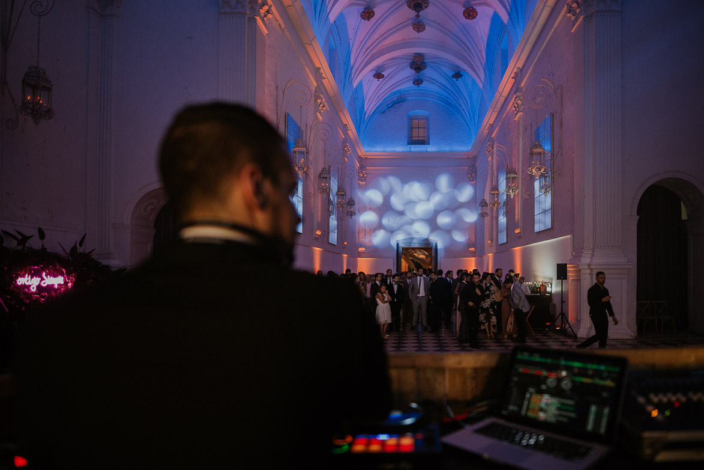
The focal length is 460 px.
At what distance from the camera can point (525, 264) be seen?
49.3 ft

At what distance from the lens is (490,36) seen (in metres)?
19.2

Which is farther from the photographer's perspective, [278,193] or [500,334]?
[500,334]

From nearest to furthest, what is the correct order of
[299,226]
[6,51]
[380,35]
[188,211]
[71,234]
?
[188,211]
[6,51]
[71,234]
[299,226]
[380,35]

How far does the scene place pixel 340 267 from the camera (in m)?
20.2

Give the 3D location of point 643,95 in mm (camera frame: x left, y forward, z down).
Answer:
(-5978, 9453, -2854)

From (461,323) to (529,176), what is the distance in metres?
6.18

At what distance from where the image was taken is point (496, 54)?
61.7 feet

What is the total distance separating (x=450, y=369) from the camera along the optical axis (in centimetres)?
207

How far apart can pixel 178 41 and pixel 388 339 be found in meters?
7.82

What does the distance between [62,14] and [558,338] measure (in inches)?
456

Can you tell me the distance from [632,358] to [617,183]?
28.1 ft

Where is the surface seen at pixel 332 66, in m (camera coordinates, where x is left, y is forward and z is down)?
(0.77, 17.88, -6.54)

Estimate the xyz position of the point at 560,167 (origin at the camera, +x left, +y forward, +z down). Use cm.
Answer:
(-510, 1127, -165)

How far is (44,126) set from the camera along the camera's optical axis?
7680mm

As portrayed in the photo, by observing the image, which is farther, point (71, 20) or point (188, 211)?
point (71, 20)

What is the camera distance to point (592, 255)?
937 cm

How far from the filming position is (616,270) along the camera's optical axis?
360 inches

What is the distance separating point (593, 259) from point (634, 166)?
2127 mm

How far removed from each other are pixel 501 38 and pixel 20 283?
17678mm

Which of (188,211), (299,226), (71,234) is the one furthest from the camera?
(299,226)

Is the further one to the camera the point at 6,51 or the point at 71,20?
the point at 71,20

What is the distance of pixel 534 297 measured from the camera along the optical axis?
37.7 ft
